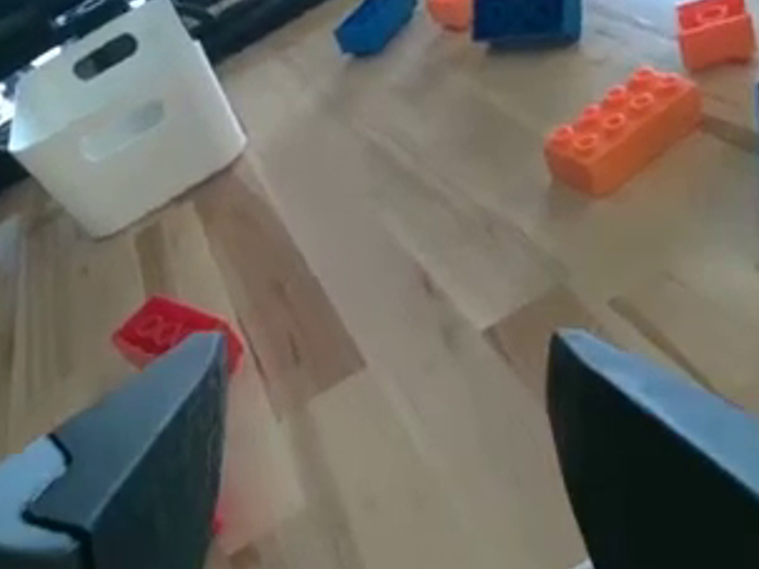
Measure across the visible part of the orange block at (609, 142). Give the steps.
Actual size ≈ 7.0 cm
Endpoints: (559, 179), (691, 83)
Size in pixels = √((691 − 559)² + (179 − 83)²) = 163 px
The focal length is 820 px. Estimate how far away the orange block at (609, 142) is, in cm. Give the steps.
Depth = focal length × actual size / size in pixels = 820 × 7.0 / 163 = 35.2 cm
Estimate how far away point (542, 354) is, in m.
0.303
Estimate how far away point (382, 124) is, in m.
0.501
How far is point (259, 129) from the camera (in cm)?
57.5
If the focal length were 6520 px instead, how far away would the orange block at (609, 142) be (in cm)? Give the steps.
Depth = focal length × actual size / size in pixels = 6520 × 7.0 / 163 = 280.0 cm
